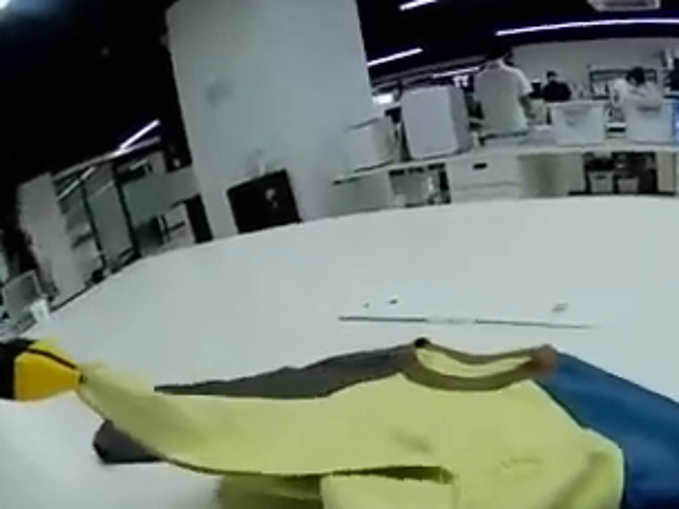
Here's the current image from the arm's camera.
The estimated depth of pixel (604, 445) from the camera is 0.205 meters.
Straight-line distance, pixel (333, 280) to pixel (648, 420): 0.521 meters.
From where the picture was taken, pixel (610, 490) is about 0.185 meters away.
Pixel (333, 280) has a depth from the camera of 0.711 meters.
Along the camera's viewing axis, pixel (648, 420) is 0.233 meters out.
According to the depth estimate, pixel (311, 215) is 3.109 meters from the camera.
